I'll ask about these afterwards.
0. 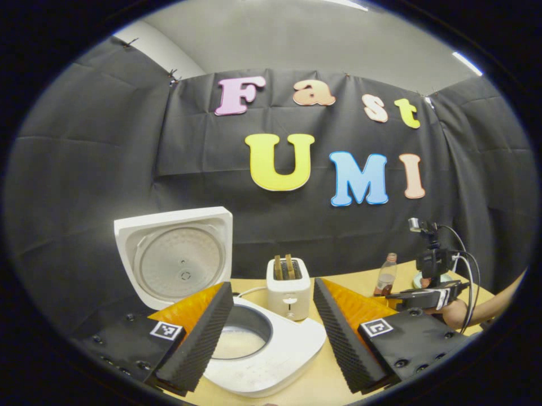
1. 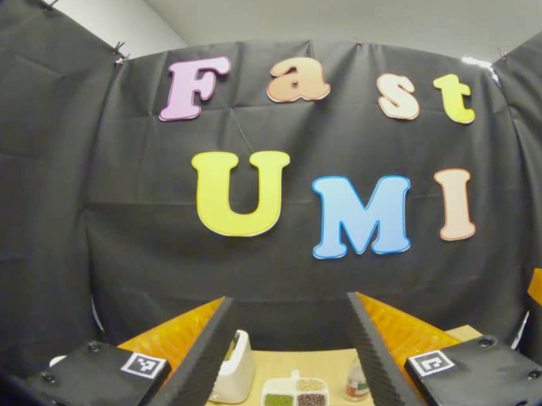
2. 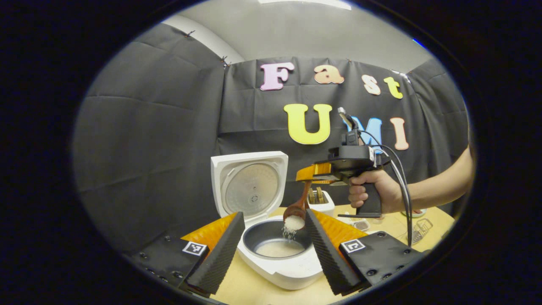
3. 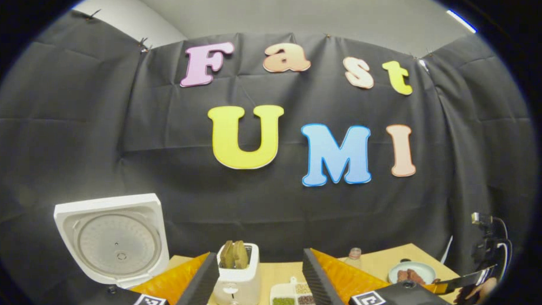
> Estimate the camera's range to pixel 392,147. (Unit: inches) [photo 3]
It's roughly 33.5 inches from the lens.
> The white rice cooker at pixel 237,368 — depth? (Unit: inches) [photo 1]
About 18.2 inches from the camera.
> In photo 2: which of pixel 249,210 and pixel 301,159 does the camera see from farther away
Looks like pixel 301,159.
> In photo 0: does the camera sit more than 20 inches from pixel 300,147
yes
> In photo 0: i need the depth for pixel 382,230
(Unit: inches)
Estimated at 34.4 inches.
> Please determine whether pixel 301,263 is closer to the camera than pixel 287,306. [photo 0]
no
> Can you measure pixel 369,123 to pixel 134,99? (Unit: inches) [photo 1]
39.6 inches or so.
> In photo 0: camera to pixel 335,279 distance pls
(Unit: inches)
28.9 inches or so.
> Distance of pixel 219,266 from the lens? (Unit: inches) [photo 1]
Pixel 219,266 sits about 33.8 inches away.
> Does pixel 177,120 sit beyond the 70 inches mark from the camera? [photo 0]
no
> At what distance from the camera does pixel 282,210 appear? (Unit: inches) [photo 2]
Looks like 32.2 inches.
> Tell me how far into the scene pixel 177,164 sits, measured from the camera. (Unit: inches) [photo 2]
The depth is 24.7 inches.
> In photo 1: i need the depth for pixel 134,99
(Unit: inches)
It's about 36.1 inches away.
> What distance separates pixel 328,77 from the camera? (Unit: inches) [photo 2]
It's 33.8 inches away.
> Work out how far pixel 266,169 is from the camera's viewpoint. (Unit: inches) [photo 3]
That's 33.2 inches.
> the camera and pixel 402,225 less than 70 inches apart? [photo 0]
yes
